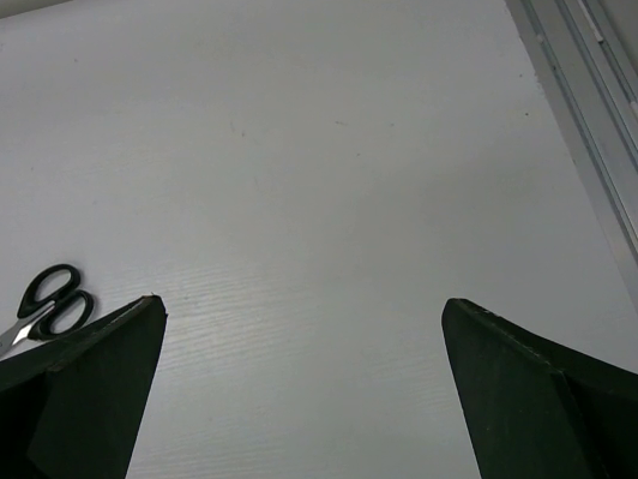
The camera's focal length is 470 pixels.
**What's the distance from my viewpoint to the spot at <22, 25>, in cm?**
52cm.

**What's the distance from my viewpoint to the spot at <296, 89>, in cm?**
44cm.

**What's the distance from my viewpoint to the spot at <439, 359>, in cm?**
34cm.

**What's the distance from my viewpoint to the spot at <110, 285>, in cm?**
39cm.

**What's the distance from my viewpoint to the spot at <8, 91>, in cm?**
49cm.

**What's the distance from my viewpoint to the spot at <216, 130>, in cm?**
44cm.

